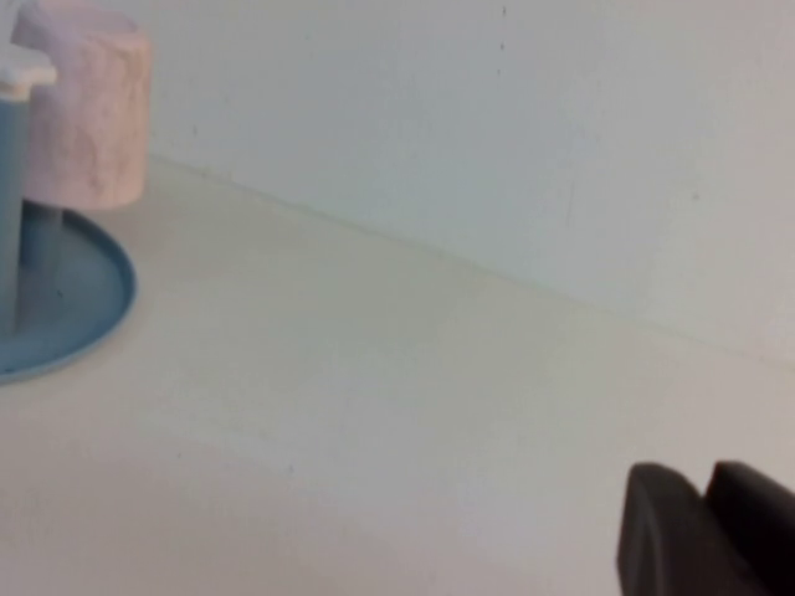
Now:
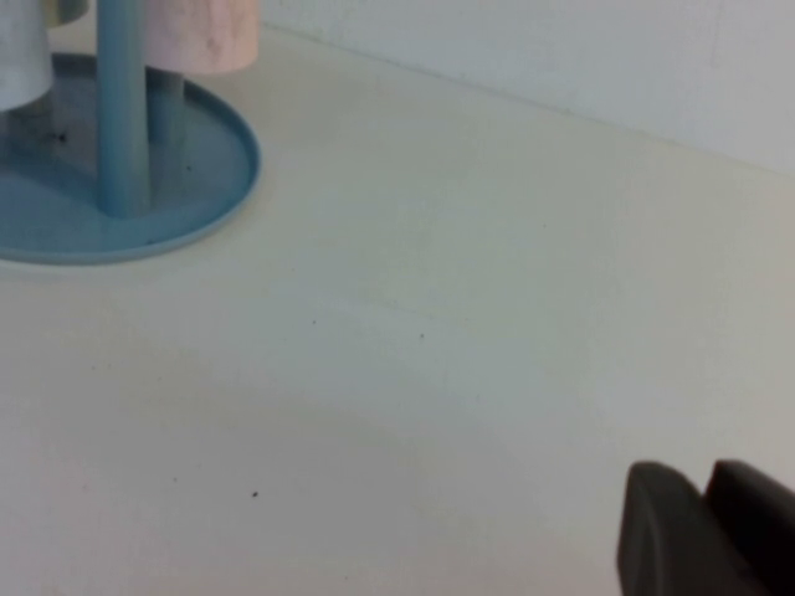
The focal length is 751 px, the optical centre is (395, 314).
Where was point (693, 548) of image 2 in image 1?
on the gripper
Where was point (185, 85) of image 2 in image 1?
[64, 212]
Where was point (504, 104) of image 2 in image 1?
[379, 247]
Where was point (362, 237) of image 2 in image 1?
[232, 370]
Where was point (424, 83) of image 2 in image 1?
[304, 222]
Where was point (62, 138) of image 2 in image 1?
out of view
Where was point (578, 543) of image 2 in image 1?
out of view
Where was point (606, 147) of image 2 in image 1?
[469, 291]
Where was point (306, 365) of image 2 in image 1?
[162, 502]
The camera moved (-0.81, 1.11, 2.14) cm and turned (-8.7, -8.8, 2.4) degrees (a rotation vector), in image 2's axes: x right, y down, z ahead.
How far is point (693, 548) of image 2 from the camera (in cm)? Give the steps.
Match in image 1: it moves with the camera, so can't triangulate
Estimated depth ≈ 8.9 cm
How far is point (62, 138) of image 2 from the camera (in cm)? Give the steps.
Match in image 1: out of view, so can't triangulate
Estimated depth ≈ 43.0 cm
